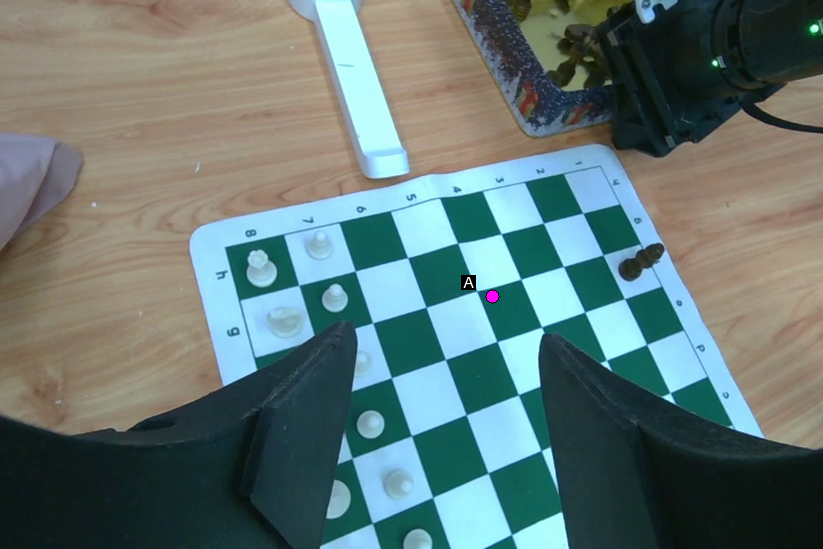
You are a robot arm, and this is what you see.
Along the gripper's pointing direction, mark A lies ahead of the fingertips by 0.130 meters.
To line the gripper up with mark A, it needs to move 0.028 meters right.
